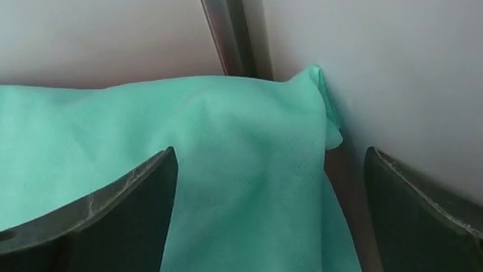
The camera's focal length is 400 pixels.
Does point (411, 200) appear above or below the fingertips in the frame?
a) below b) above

a

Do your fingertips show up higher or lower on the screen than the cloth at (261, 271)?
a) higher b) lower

a

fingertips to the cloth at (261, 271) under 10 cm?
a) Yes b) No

a

